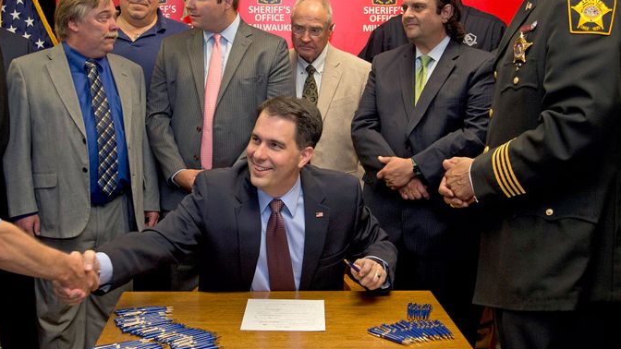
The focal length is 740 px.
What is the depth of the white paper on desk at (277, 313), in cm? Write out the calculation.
Edge pixels: (243, 315), (325, 316)
Actual span ≈ 24.5 cm
Span in the image = √((325 - 243)² + (316 - 315)²) = 82 px
Depth = focal length × actual span / span in the image = 740 × 24.5 / 82 = 221.1 cm
